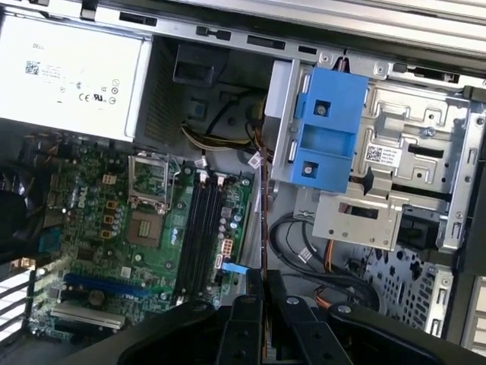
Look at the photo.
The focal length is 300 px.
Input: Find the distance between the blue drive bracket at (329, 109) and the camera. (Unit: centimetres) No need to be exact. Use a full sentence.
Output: The camera sees the blue drive bracket at (329, 109) at a depth of 21 cm.
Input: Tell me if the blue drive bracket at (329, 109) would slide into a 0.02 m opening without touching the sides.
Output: Nope
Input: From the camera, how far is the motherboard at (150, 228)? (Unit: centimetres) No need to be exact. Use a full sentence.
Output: The z-distance from the camera to the motherboard at (150, 228) is 37 cm.
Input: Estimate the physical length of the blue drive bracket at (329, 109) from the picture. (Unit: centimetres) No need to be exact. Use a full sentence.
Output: The span of the blue drive bracket at (329, 109) along its longest direction is 8 cm.
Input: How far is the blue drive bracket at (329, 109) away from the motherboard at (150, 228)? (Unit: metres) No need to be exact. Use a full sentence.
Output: distance from the blue drive bracket at (329, 109) to the motherboard at (150, 228) is roughly 0.26 m
